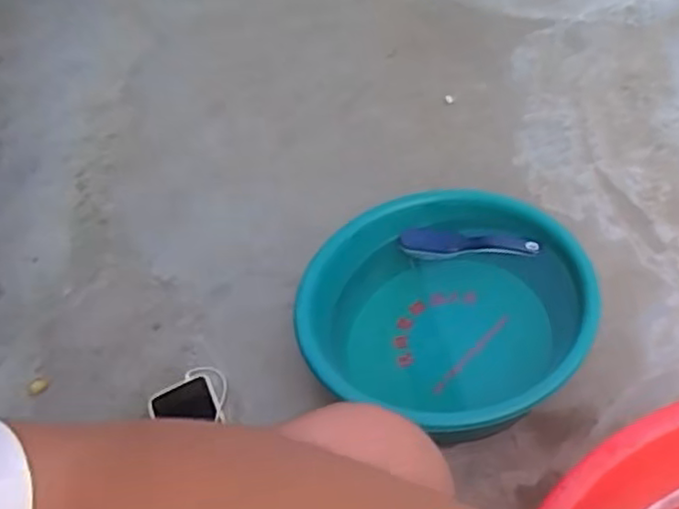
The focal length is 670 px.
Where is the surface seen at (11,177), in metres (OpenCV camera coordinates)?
(-0.588, -0.144, 1.367)

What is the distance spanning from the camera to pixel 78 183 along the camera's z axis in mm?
1302

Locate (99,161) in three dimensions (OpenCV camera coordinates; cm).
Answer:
(-42.3, -17.0, 131.5)

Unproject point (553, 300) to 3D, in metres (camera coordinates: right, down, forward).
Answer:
(0.264, 0.057, 0.789)

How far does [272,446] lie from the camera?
0.259m

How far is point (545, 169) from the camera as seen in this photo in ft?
3.538

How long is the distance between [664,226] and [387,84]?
675 millimetres

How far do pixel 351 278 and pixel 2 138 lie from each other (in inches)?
35.74

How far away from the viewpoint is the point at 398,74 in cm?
139.0

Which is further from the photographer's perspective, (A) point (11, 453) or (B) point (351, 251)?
(B) point (351, 251)

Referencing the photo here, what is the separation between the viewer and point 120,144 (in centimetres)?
133.3

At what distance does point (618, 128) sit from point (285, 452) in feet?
3.405

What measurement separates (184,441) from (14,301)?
0.993 m

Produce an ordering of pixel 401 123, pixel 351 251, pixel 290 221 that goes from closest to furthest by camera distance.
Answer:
pixel 351 251 → pixel 290 221 → pixel 401 123

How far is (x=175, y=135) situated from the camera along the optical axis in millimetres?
1388

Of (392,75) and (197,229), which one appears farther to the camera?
(392,75)

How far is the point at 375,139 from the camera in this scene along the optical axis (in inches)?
46.57

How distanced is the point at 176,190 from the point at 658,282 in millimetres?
858

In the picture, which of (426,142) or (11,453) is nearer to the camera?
(11,453)

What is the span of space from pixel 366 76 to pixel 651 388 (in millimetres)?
909

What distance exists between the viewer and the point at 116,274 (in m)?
1.122

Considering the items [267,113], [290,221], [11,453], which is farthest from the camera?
[267,113]

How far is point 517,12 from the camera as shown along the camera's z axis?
4.584ft
